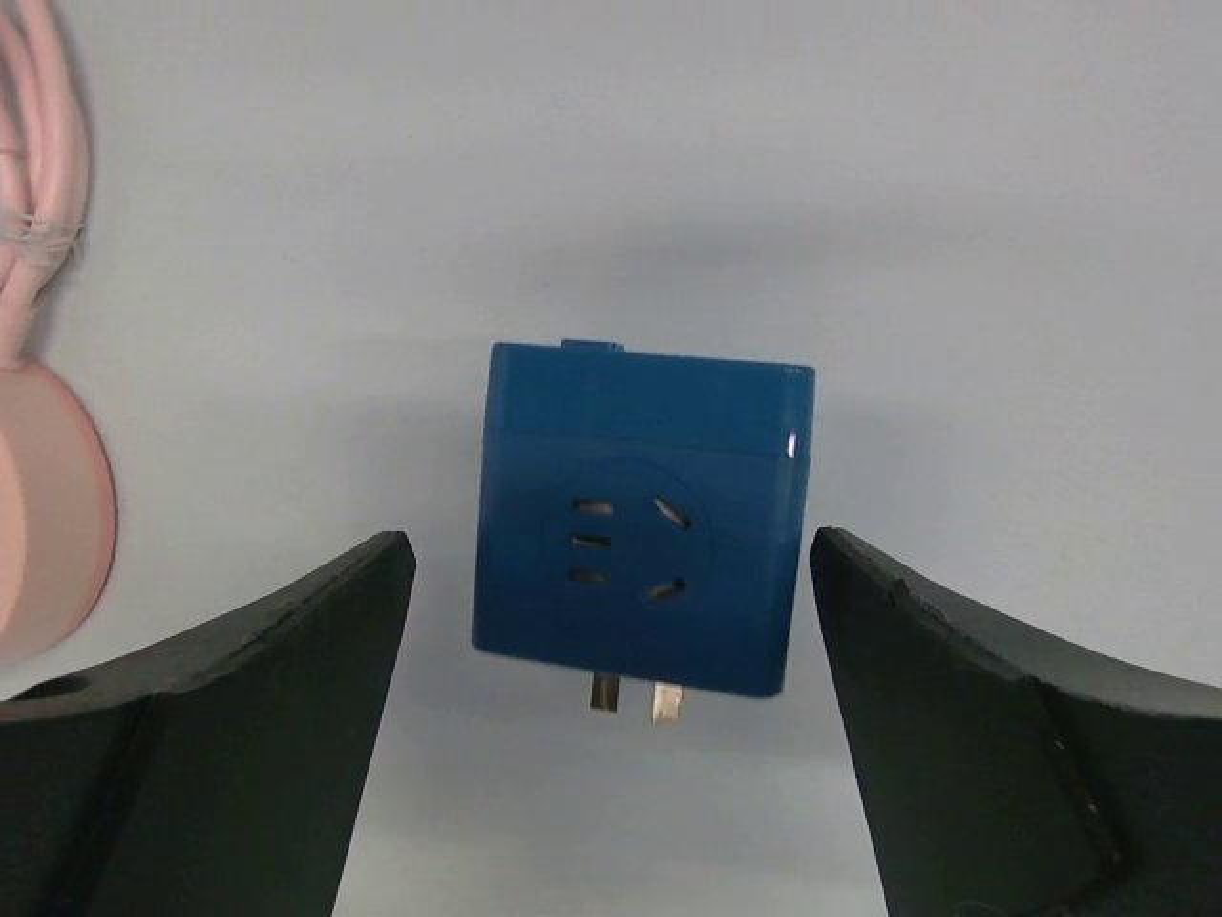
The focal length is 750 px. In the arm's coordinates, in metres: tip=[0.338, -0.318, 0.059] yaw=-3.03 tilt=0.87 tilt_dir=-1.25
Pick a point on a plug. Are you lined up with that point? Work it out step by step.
Plug: at (642, 486)
Where the gripper would land if it went straight down: (608, 552)
Offset right in the image ≈ 0.011 m
Offset up in the image ≈ 0.015 m
Image right, in the arm's axes = (cos(yaw), sin(yaw)) = (cos(-3.03), sin(-3.03)) = (-0.994, -0.111)
Image up, in the arm's axes = (-sin(yaw), cos(yaw)) = (0.111, -0.994)
Move = offset right × image right + offset up × image up = 0.011 × (-0.994, -0.111) + 0.015 × (0.111, -0.994) = (-0.009, -0.016) m
Target = tip + move = (0.338, -0.318) + (-0.009, -0.016) = (0.329, -0.334) m
Length of the move = √((-0.009)² + (-0.016)²) = 0.018 m
Lined up (within 0.02 m)? 0.018 < 0.02, so yes
